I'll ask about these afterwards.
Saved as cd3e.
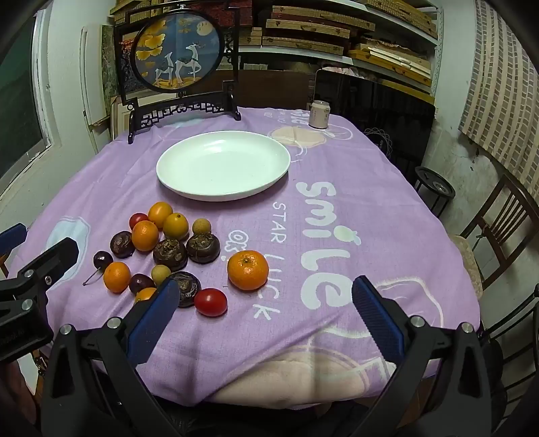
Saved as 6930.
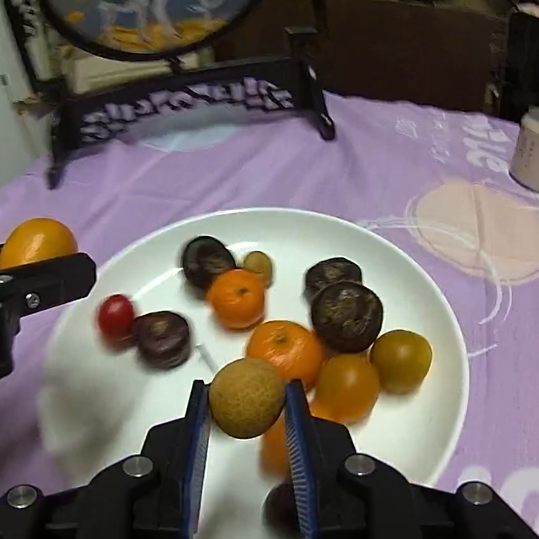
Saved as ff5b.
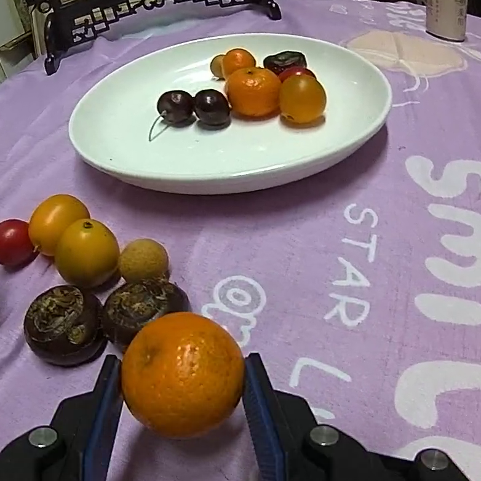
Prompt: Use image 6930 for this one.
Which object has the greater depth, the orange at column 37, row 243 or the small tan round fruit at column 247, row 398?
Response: The orange lies farther out.

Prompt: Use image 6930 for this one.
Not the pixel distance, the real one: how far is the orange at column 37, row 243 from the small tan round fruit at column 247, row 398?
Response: They're about 102 mm apart.

